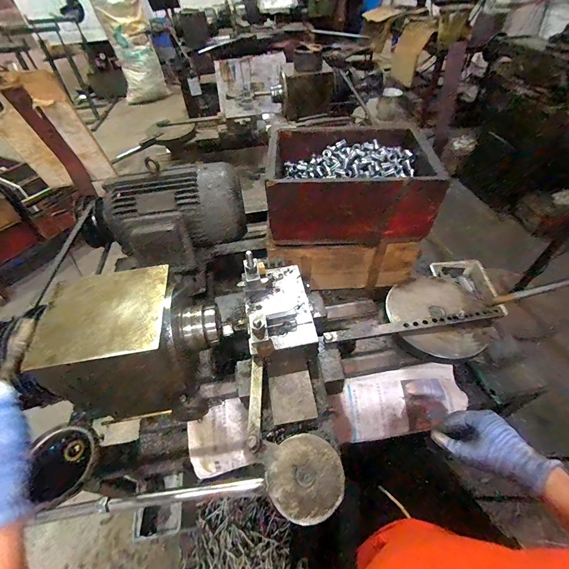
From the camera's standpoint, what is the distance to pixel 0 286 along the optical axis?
1.787 m

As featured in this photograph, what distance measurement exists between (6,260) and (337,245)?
79.46 inches

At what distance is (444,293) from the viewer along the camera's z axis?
0.617 meters

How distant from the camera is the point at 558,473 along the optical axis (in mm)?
374

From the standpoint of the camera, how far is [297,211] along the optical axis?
25.03 inches

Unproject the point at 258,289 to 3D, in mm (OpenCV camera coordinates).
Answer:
(-48, 9, 570)

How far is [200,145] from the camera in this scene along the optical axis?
131.7cm

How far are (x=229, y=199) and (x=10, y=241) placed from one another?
5.789ft

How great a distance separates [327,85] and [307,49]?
13.7cm

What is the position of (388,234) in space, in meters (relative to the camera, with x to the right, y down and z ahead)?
(0.230, -0.110, 0.675)

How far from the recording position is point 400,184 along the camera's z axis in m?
0.562

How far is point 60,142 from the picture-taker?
0.773 meters

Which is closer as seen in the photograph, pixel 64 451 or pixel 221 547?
pixel 64 451

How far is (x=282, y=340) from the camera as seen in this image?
0.500 meters

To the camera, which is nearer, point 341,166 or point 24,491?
point 24,491

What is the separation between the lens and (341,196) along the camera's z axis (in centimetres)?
61.0

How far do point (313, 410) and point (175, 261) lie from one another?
1.458 ft

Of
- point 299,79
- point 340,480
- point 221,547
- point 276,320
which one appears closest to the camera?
point 340,480

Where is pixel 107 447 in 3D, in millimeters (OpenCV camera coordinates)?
(-331, 305, 570)

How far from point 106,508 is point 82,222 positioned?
58.9 centimetres

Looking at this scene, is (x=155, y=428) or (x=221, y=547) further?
(x=221, y=547)

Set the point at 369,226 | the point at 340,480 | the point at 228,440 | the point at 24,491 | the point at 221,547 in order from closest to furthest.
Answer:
1. the point at 24,491
2. the point at 340,480
3. the point at 228,440
4. the point at 369,226
5. the point at 221,547

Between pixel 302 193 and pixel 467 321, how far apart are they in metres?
0.394
